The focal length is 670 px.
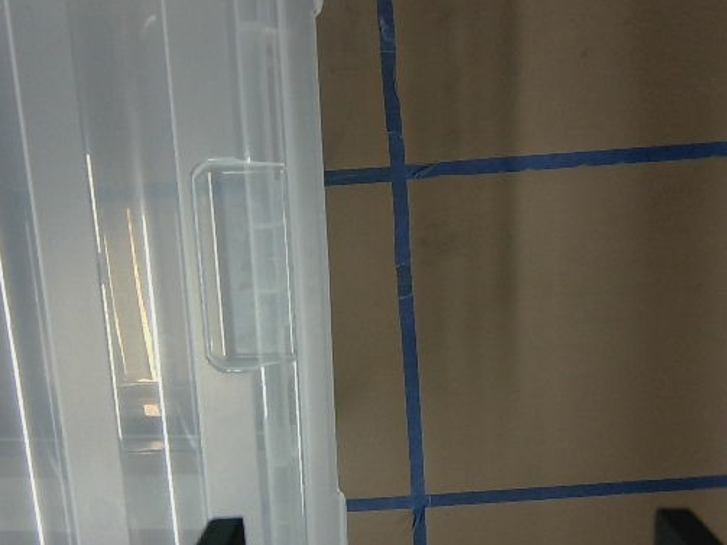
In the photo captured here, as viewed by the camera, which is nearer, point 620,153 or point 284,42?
point 284,42

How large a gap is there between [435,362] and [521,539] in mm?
154

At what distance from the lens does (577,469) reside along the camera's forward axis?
481mm

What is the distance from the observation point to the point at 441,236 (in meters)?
0.45

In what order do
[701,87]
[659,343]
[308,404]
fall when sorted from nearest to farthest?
[308,404], [701,87], [659,343]

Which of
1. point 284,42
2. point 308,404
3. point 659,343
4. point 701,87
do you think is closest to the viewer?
point 284,42

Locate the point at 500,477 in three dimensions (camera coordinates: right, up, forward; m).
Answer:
(0.100, -0.150, 0.485)

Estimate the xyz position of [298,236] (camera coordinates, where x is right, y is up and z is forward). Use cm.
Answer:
(-2.7, 1.5, 28.6)

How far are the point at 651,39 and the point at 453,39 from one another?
0.415ft

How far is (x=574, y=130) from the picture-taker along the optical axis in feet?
1.43

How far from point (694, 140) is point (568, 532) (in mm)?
294

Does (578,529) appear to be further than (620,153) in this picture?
Yes

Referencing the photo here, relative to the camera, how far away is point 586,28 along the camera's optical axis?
0.42 m

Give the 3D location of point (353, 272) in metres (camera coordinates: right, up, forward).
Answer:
(-0.007, 0.000, 0.460)

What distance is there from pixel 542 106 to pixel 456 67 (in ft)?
0.20

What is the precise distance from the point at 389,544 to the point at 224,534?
1.294 ft

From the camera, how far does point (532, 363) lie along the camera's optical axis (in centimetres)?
46.7

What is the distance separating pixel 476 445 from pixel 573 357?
9.4cm

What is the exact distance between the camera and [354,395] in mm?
477

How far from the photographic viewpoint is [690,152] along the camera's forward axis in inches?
17.14

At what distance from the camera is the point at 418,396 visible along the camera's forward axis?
0.47 m

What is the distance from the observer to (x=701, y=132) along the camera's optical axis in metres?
0.43

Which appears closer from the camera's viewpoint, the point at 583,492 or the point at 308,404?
the point at 308,404
